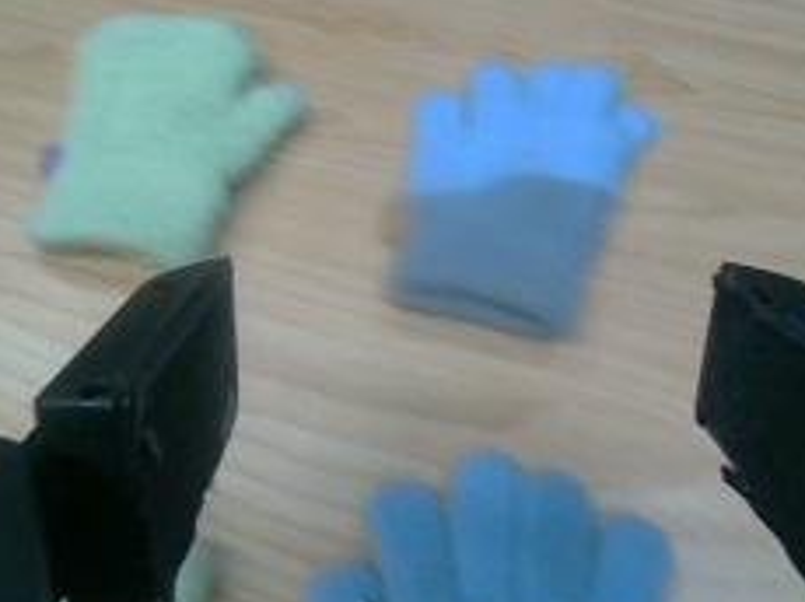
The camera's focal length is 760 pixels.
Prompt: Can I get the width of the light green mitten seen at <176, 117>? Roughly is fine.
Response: Around 3 inches

